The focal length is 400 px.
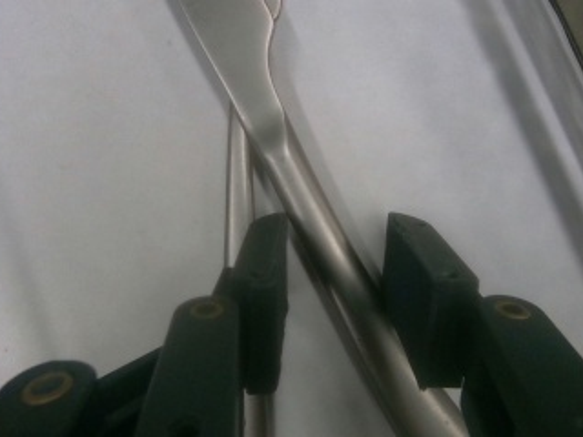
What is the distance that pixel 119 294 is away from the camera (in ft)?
0.36

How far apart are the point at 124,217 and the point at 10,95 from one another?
0.05 meters

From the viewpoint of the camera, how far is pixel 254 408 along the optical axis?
103mm

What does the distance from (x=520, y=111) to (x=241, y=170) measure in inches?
3.21

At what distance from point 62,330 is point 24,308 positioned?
0.041ft

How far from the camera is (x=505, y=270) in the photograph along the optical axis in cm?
10.8

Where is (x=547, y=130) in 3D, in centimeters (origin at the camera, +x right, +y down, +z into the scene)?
(7.4, -2.5, 11.1)

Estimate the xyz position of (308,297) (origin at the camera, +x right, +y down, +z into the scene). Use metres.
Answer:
(0.005, 0.021, 0.105)

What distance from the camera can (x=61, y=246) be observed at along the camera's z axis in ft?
0.37

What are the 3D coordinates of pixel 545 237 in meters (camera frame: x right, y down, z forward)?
(0.071, 0.005, 0.109)

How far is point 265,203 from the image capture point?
0.10 m

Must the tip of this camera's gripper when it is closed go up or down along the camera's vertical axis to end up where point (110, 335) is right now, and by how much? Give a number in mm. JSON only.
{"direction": "down", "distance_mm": 26}

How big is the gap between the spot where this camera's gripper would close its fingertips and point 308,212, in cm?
1.9

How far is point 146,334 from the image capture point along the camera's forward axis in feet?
0.36

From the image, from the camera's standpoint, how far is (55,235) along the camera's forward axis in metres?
0.11

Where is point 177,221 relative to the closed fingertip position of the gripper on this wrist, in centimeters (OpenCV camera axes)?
(-4.3, -0.6, 0.0)

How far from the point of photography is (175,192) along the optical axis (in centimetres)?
11.3

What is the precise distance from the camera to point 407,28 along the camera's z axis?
0.12 m

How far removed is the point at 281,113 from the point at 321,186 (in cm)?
2.3

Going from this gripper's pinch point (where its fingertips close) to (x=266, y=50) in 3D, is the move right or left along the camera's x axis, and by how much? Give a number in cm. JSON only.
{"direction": "left", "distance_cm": 1.8}

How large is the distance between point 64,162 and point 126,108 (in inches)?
0.93
